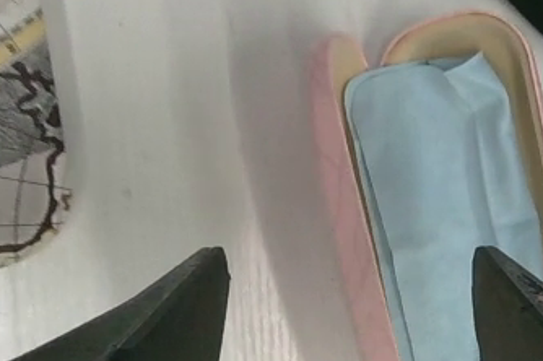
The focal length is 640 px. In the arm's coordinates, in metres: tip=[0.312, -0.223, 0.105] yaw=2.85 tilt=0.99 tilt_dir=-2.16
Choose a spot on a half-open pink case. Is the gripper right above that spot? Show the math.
Half-open pink case: at (343, 195)
Where the gripper would land: (244, 243)
Gap right in the picture ≈ 0.018 m
Gap up in the picture ≈ 0.017 m
Picture right, in the arm's axes = (cos(yaw), sin(yaw)) = (cos(2.85), sin(2.85)) = (-0.958, 0.287)
Picture up, in the arm's axes = (-sin(yaw), cos(yaw)) = (-0.287, -0.958)
Move = gap right · picture right + gap up · picture up = 0.018 · (-0.958, 0.287) + 0.017 · (-0.287, -0.958) = (-0.022, -0.011) m
Target = tip + move = (0.312, -0.223) + (-0.022, -0.011) = (0.290, -0.234) m
Length of the move = √((-0.022)² + (-0.011)²) = 0.025 m
Lined up (within 0.02 m)? 0.025 ≥ 0.02, so no
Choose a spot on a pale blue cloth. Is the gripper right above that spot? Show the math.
Pale blue cloth: at (446, 189)
Where the gripper would land: (244, 243)
Gap right in the picture ≈ 0.077 m
Gap up in the picture ≈ 0.020 m
Picture right, in the arm's axes = (cos(yaw), sin(yaw)) = (cos(2.85), sin(2.85)) = (-0.958, 0.287)
Picture up, in the arm's axes = (-sin(yaw), cos(yaw)) = (-0.287, -0.958)
Move = gap right · picture right + gap up · picture up = 0.077 · (-0.958, 0.287) + 0.020 · (-0.287, -0.958) = (-0.080, 0.003) m
Target = tip + move = (0.312, -0.223) + (-0.080, 0.003) = (0.232, -0.220) m
Length of the move = √((-0.080)² + 0.003²) = 0.080 m
Lined up (within 0.02 m)? 0.080 ≥ 0.02, so no
